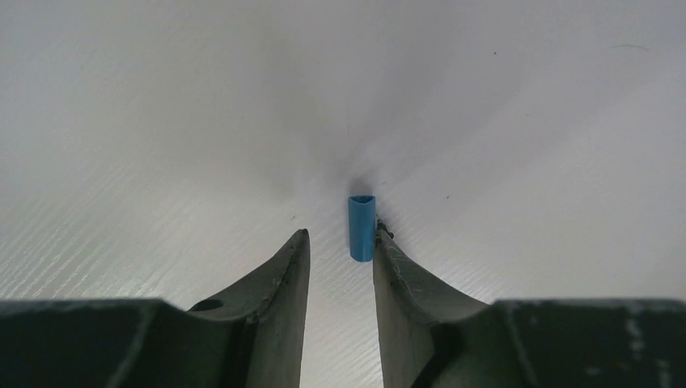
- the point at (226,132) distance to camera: 0.153 meters
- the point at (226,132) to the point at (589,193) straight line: 0.180 meters
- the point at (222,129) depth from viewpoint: 0.152 meters
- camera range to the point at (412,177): 0.166 meters
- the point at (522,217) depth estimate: 0.177 meters
